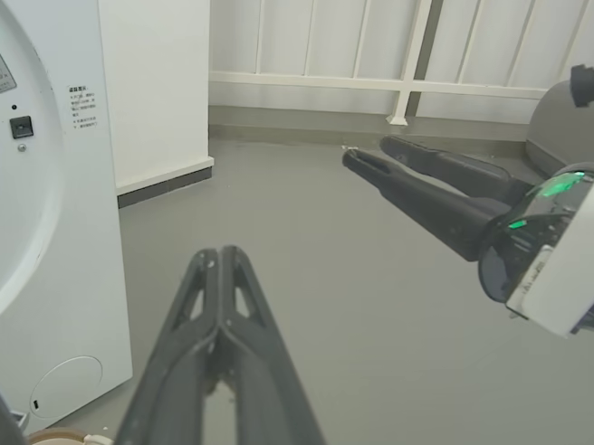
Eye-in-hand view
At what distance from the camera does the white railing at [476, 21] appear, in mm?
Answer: 1847 millimeters.
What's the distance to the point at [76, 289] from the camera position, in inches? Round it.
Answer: 22 inches.
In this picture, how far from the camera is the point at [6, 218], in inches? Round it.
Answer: 18 inches.
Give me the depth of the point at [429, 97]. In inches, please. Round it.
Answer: 80 inches.
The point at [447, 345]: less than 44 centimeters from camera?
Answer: No.
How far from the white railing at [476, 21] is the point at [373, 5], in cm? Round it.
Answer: 40 centimeters.
